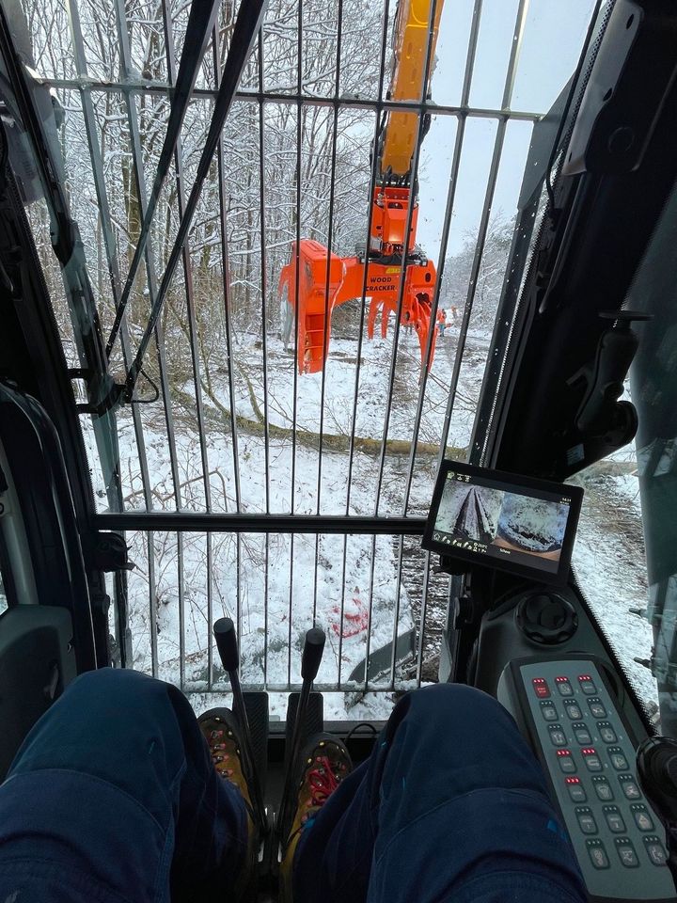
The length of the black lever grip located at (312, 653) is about 0.100 meters.
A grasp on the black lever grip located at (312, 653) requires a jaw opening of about 0.036 meters.
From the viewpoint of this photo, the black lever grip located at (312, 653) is 1.191 meters away.
